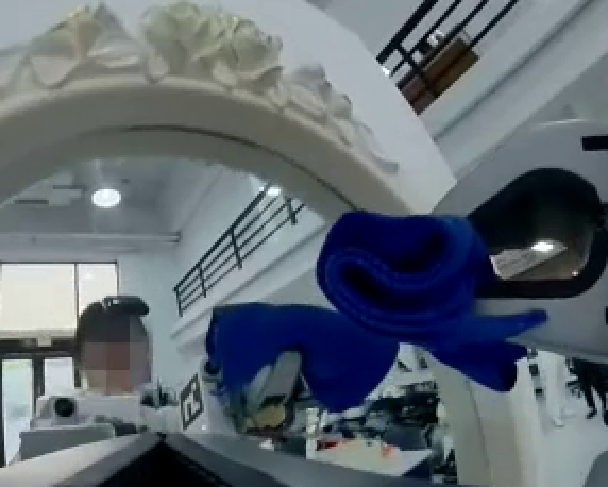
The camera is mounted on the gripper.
1. is the cloth at x=400, y=294 further away than 6 centimetres from cam
Write 1 for yes and 0 for no.
1
2. The surface at x=362, y=283 — depth, in centimeters? A rough figure will do. Spell it out.
Thirteen centimetres
3. The surface at x=328, y=207 farther than the surface at x=377, y=237 by, in centimeters? A rough figure will do. Spell it out.
Fifteen centimetres
4. If I'm looking through this camera, how far away is the surface at x=132, y=20, in centimeters? A rough figure will do. Spell it out.
Sixteen centimetres
